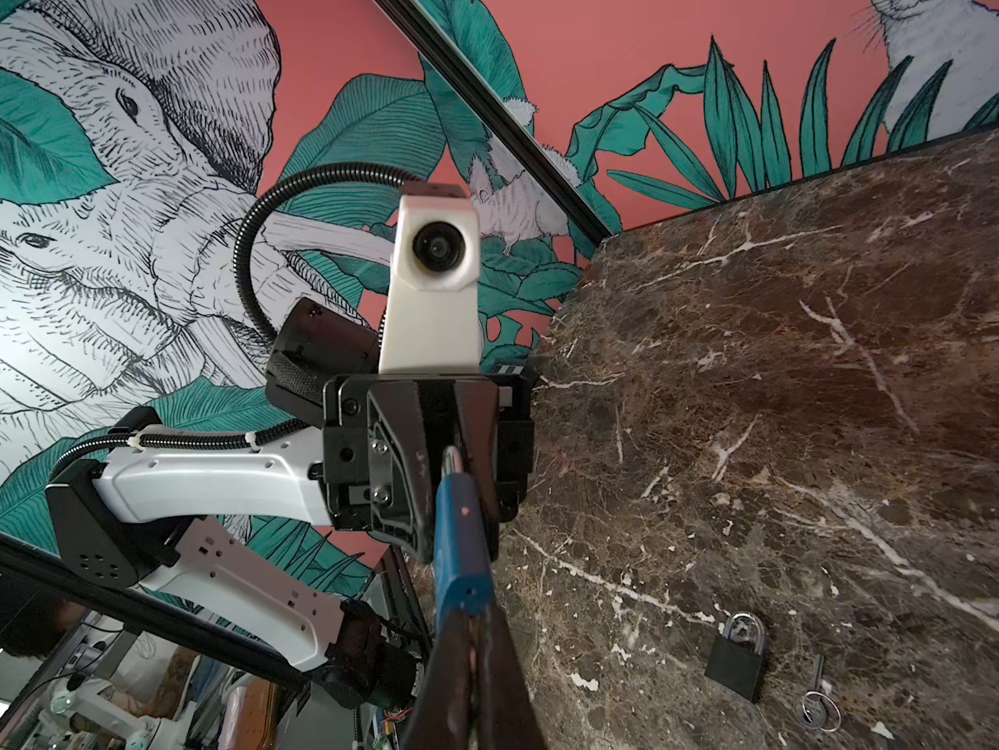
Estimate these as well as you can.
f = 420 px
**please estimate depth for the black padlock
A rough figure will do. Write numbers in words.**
Twenty-nine centimetres

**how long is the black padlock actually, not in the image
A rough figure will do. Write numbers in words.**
Five centimetres

